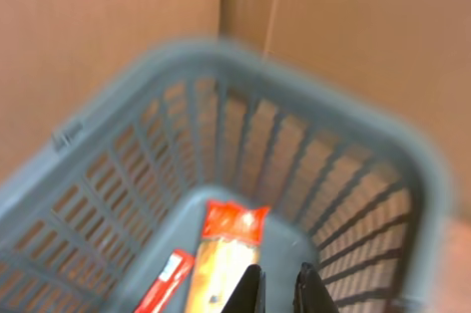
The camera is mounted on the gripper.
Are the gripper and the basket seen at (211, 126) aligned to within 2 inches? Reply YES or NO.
NO
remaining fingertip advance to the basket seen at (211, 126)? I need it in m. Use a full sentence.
The gripper's remaining advance to be level with the basket seen at (211, 126) is 0.312 meters.
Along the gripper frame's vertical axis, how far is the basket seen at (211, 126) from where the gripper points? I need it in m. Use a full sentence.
The TCP, moving up or down in the end effector's frame to center on the basket seen at (211, 126), needs to go 0.059 meters down.
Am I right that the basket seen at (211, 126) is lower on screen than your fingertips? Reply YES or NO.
NO.
